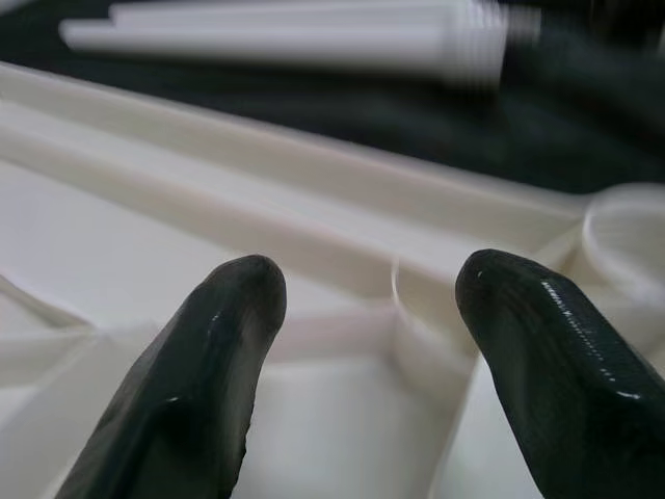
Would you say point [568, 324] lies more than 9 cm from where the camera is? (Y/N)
N
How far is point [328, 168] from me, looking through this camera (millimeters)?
188 mm
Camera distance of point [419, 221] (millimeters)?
175 mm
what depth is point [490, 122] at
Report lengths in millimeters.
225 mm
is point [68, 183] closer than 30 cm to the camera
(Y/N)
Y
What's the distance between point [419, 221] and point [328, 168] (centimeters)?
4.7 cm
